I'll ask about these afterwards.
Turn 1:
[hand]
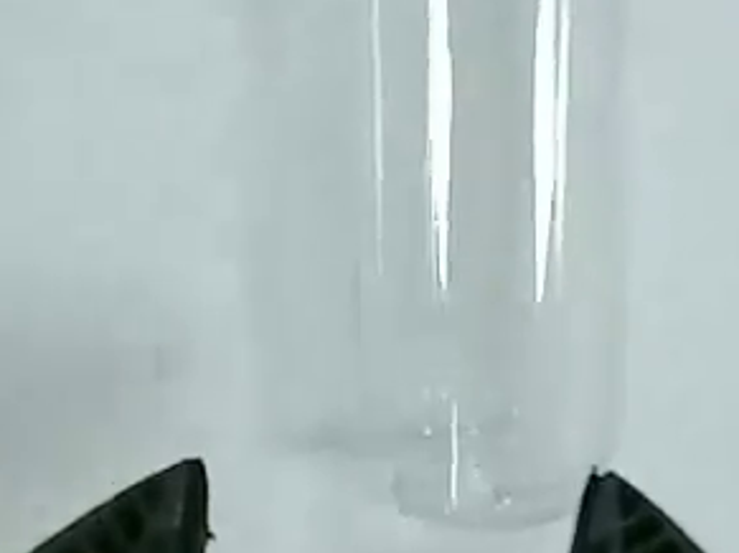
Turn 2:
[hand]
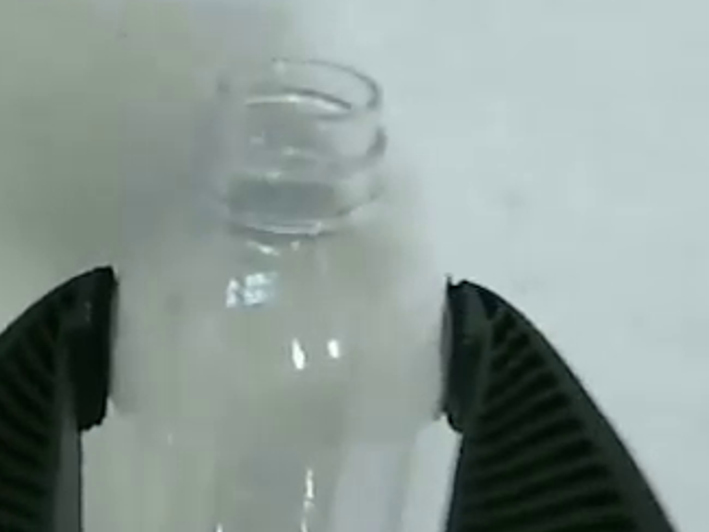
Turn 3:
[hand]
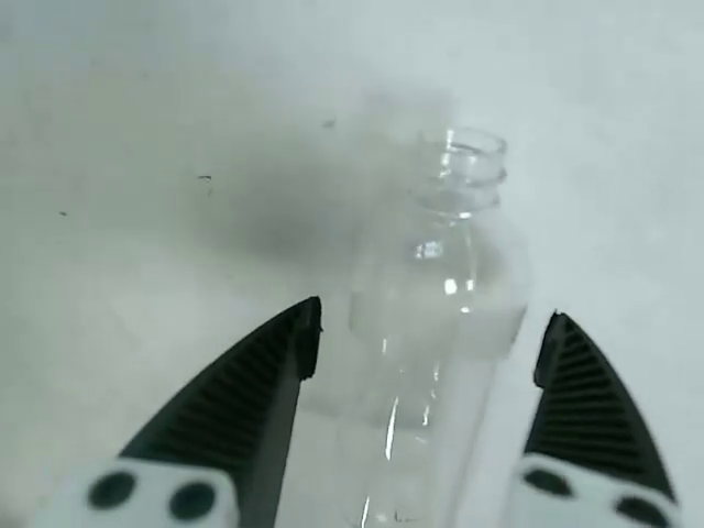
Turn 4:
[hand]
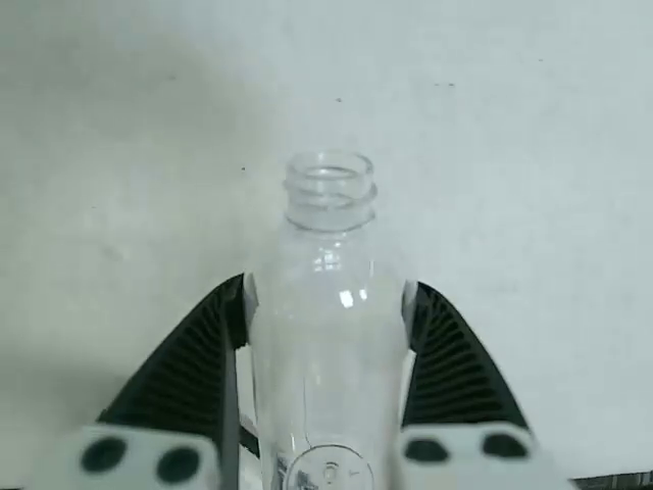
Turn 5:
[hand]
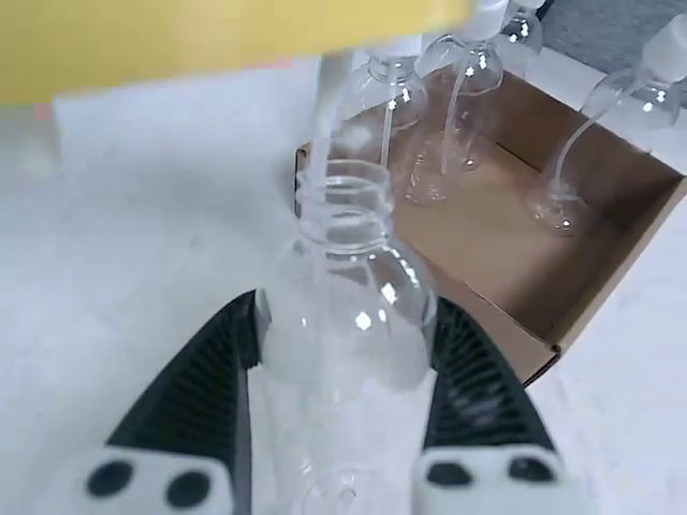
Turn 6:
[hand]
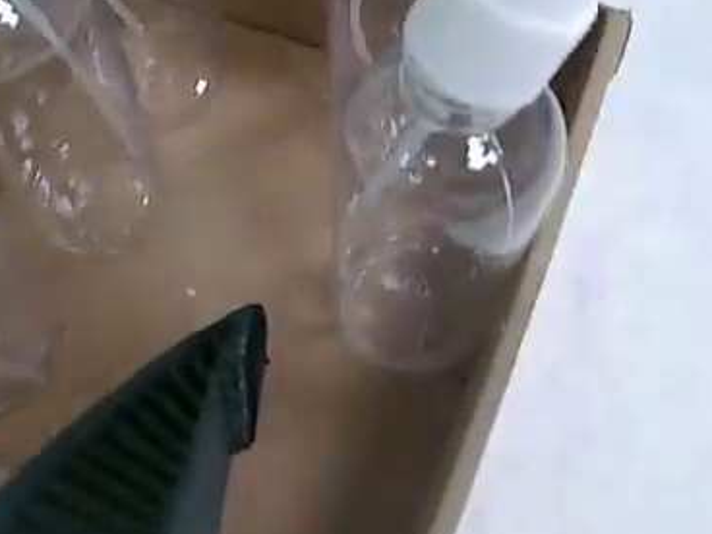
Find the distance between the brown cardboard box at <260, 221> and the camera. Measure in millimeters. Roughly 257 millimeters.
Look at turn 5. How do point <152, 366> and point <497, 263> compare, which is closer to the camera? Point <152, 366>.
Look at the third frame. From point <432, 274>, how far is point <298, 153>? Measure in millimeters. Roughly 50 millimeters.
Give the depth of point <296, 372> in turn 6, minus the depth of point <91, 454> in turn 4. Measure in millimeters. 166 millimeters.
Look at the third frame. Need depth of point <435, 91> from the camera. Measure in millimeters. Roughly 118 millimeters.
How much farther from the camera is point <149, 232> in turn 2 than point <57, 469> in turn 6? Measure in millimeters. 40 millimeters.
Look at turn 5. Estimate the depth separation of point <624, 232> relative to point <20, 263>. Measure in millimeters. Roughly 58 millimeters.
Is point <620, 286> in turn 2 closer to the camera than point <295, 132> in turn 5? Yes.
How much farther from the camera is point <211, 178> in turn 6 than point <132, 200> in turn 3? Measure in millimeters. 124 millimeters.
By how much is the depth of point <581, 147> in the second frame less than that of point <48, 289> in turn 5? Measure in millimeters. 119 millimeters.
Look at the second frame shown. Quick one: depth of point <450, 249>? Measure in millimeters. Roughly 139 millimeters.
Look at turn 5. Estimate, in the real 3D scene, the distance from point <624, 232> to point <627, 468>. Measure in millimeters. Roughly 149 millimeters.
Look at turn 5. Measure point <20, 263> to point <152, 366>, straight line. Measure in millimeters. Roughly 98 millimeters.
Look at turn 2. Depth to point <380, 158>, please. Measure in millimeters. Roughly 132 millimeters.
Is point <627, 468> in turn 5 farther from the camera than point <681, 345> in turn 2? Yes.
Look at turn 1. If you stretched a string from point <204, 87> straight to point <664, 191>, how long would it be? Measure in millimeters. Roughly 85 millimeters.
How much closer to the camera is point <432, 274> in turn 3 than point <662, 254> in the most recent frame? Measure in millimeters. 115 millimeters.
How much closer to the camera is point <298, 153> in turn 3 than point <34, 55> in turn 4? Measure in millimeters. 59 millimeters.
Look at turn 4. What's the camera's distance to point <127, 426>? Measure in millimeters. Roughly 79 millimeters.
